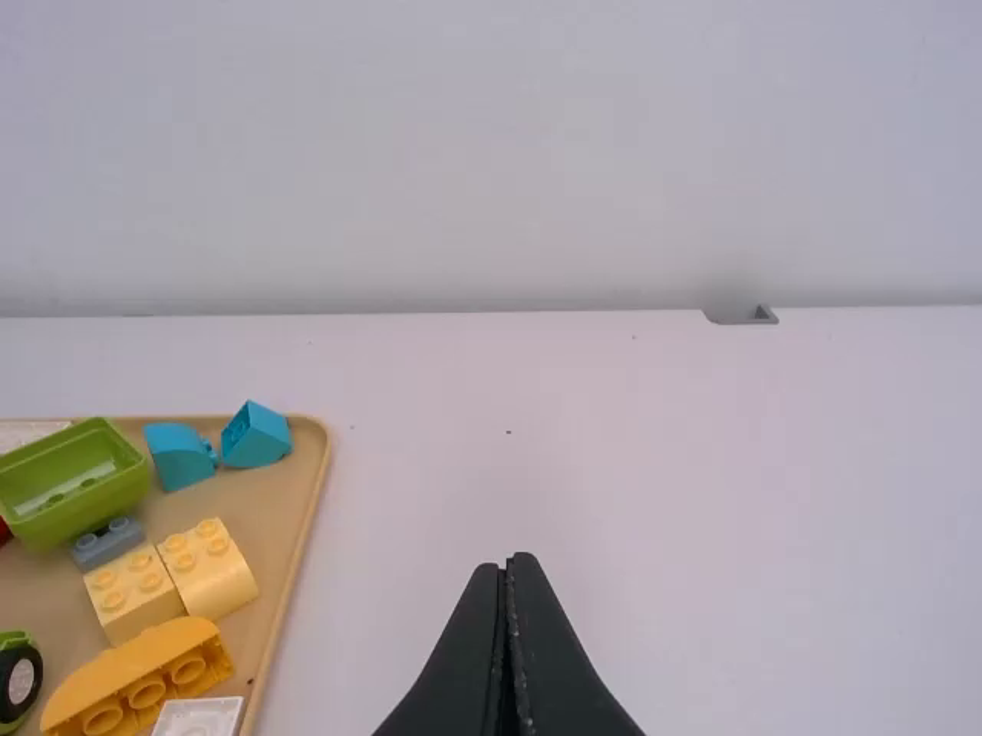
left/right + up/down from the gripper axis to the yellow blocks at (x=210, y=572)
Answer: Left 14.5 cm / down 14.5 cm.
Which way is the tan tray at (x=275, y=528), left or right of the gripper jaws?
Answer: Left.
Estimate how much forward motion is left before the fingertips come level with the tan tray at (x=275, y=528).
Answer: 19.9 cm.
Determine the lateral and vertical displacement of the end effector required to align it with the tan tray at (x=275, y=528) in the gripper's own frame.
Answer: Left 13.2 cm / down 15.8 cm.
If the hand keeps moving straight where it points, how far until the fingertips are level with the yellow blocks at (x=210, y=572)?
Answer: 15.0 cm.
